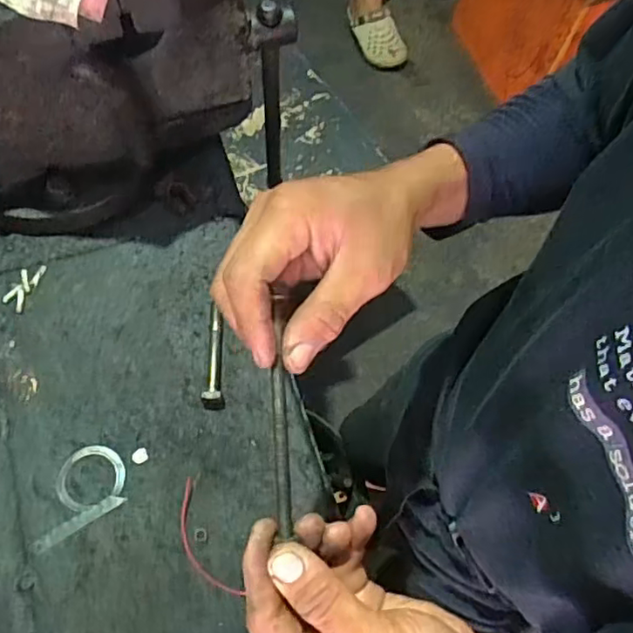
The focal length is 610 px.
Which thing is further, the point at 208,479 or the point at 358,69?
the point at 358,69

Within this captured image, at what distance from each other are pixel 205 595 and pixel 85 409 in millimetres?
218

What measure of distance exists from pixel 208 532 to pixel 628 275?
17.45 inches

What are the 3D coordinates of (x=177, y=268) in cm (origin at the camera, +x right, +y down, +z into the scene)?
(-15.5, -5.4, 67.6)

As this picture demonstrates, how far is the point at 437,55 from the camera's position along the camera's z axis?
6.681ft

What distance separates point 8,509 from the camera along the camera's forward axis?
577 mm

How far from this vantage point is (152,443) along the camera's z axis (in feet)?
2.01

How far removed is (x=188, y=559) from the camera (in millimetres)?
568

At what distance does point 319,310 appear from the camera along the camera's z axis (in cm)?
30.8

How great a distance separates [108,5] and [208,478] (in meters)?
0.43

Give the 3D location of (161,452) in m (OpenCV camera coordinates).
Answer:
(-0.156, 0.136, 0.609)

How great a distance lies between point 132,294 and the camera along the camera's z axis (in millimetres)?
671

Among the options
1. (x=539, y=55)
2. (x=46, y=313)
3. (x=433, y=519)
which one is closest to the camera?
(x=433, y=519)

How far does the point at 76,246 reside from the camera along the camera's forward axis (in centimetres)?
69.0

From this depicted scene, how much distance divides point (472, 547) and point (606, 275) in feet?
0.83

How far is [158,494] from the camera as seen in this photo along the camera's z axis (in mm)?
593

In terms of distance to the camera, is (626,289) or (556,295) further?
(556,295)

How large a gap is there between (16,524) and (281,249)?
17.69 inches

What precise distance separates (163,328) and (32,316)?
5.63 inches

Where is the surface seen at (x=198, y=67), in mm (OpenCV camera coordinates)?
(-125, -264, 643)

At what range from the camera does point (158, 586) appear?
1.831ft

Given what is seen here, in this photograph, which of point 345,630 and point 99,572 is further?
point 99,572

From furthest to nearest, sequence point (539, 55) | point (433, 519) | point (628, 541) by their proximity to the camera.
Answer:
1. point (539, 55)
2. point (433, 519)
3. point (628, 541)
